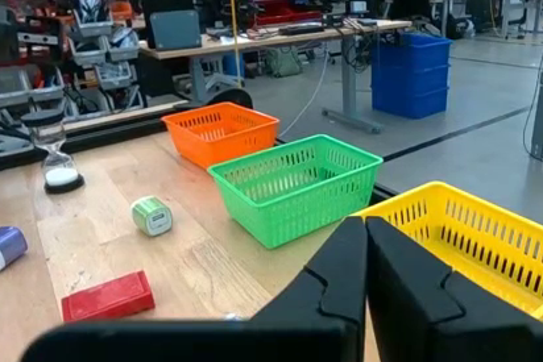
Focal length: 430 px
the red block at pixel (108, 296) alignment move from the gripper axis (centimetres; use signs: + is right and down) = (-17.2, 15.4)
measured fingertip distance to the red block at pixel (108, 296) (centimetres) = 28.8
